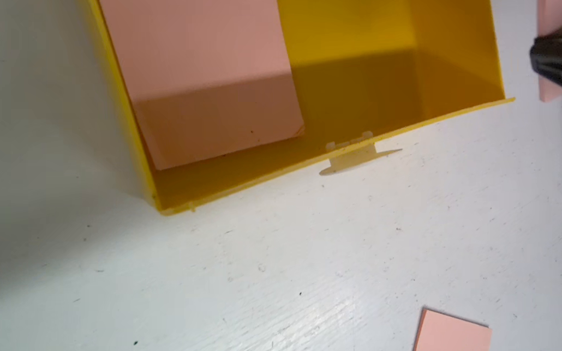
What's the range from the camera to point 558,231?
30.3 cm

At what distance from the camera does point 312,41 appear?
21.4 cm

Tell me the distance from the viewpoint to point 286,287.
20.2 cm

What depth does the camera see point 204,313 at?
18.7 cm

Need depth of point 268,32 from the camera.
20.0 cm

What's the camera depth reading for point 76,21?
17.6 cm

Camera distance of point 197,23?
18.9 cm

